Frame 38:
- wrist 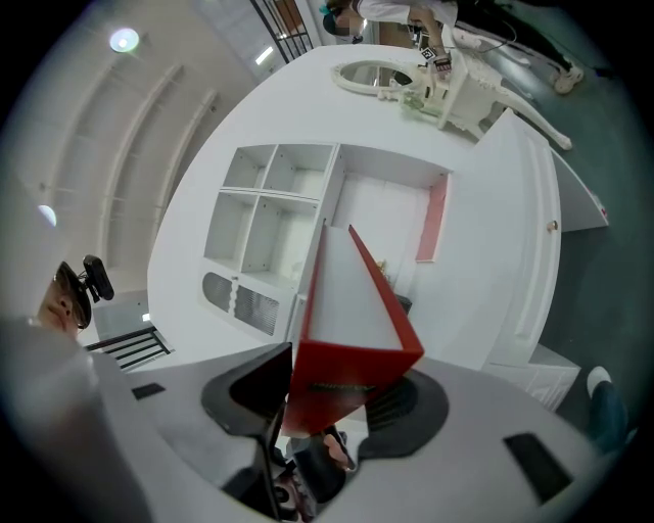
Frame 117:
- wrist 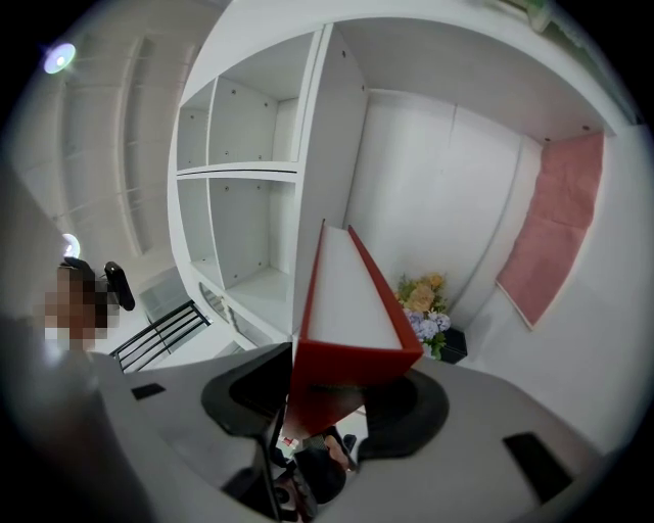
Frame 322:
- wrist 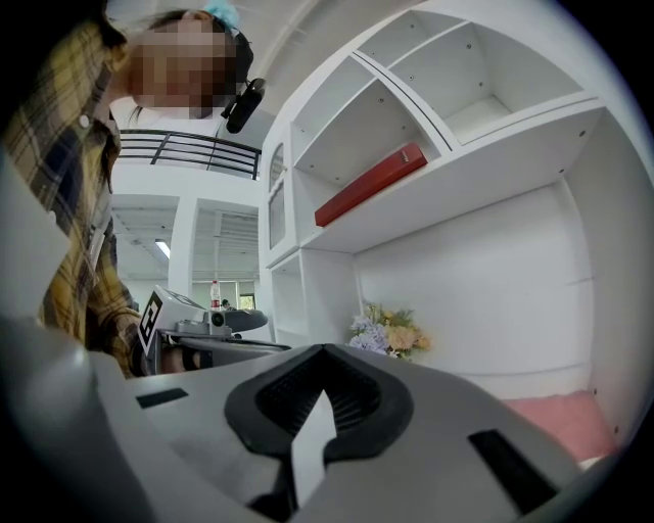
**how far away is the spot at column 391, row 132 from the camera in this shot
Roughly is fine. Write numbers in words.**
Thirty-nine centimetres.

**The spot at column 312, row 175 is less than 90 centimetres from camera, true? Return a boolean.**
True

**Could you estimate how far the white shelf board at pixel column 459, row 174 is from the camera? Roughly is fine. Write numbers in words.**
Eighteen centimetres.

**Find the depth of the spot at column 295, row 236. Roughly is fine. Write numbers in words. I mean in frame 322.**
Forty-five centimetres.

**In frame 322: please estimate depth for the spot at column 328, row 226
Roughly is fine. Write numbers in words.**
Thirty-five centimetres.

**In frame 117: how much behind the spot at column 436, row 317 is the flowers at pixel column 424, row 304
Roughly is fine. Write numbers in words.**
Nine centimetres.

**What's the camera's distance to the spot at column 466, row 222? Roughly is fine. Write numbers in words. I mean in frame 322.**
Thirty-two centimetres.

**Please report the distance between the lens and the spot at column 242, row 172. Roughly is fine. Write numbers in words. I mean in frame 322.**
Two hundred ten centimetres.

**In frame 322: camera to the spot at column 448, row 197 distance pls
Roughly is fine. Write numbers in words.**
Twenty-five centimetres.

